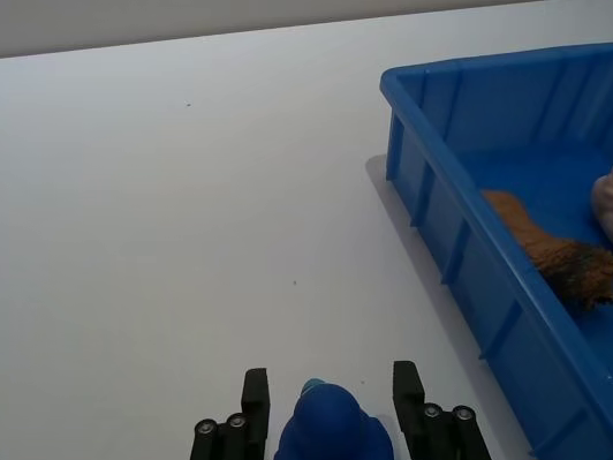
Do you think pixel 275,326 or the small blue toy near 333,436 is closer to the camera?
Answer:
The small blue toy near 333,436.
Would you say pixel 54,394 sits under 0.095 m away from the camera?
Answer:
No.
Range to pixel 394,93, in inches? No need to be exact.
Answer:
10 in.
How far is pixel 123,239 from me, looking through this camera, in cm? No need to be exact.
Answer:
28 cm.
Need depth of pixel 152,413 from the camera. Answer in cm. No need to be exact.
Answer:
21 cm.
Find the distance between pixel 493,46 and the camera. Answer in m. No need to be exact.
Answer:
0.47 m.
